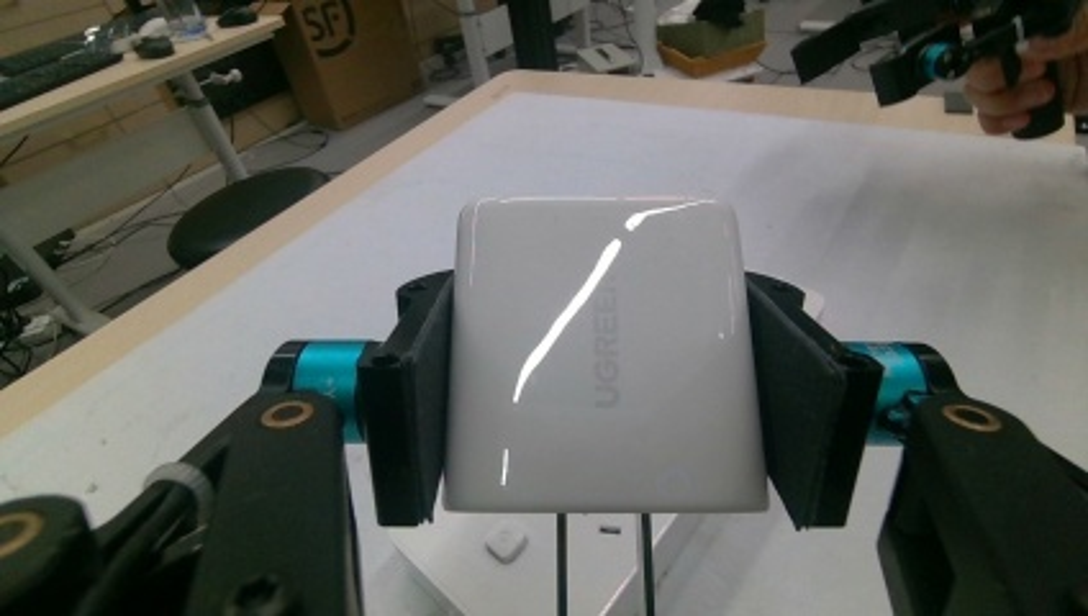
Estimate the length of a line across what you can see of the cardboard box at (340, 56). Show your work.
Actual size: about 57.0 cm
Endpoints: (287, 75), (409, 34)
Apparent size = sqrt((409 - 287)^2 + (75 - 34)^2) = 129 px
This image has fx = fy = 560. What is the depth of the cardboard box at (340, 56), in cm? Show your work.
Depth = focal length * actual size / apparent size = 560 * 57.0 / 129 = 247.4 cm
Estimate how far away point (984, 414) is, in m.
0.070
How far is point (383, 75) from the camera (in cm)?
252.4
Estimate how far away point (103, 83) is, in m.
1.123
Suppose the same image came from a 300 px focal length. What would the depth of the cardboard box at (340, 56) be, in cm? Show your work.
Depth = focal length * actual size / apparent size = 300 * 57.0 / 129 = 132.6 cm
